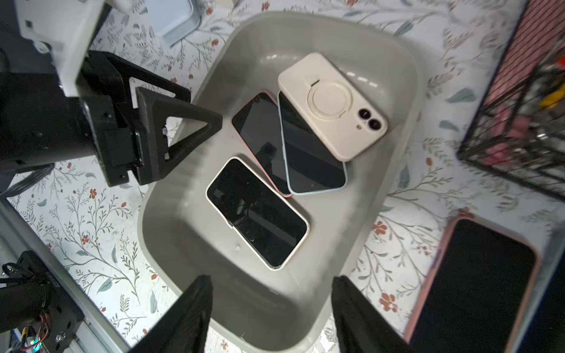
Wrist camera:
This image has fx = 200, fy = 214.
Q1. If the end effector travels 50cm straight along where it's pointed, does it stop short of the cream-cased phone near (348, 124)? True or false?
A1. False.

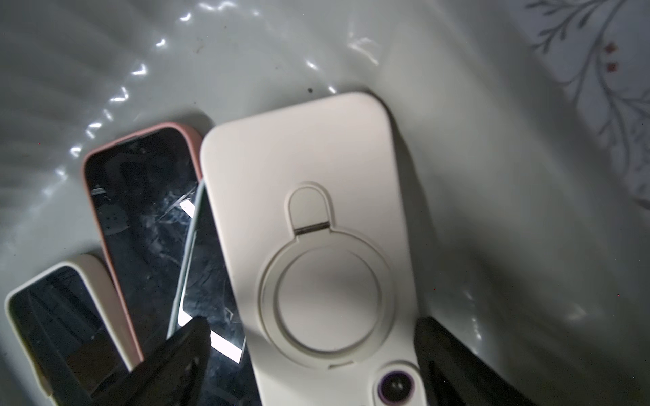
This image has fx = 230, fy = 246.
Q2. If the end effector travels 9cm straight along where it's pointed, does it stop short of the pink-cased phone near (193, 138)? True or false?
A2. False.

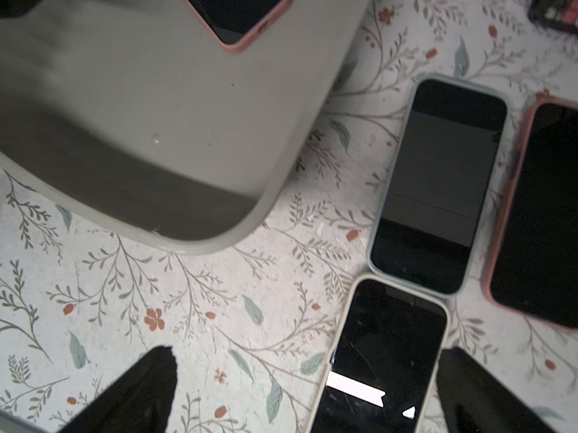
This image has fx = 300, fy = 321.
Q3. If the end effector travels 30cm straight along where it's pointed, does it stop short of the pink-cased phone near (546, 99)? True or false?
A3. False.

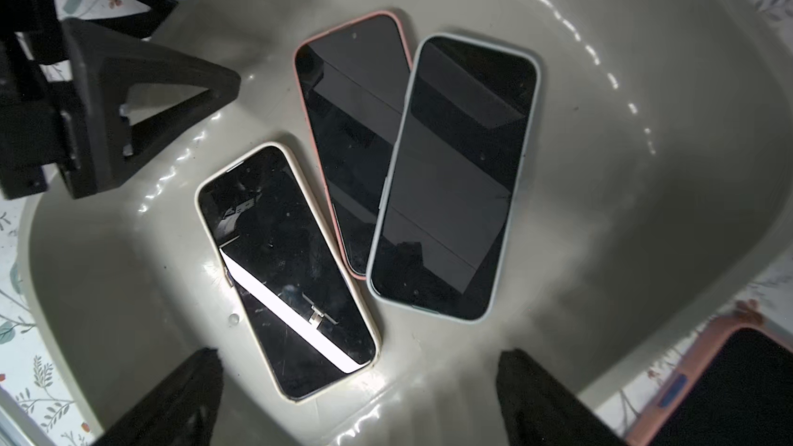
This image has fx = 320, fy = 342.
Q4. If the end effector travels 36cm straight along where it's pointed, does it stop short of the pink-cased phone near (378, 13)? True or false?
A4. False.

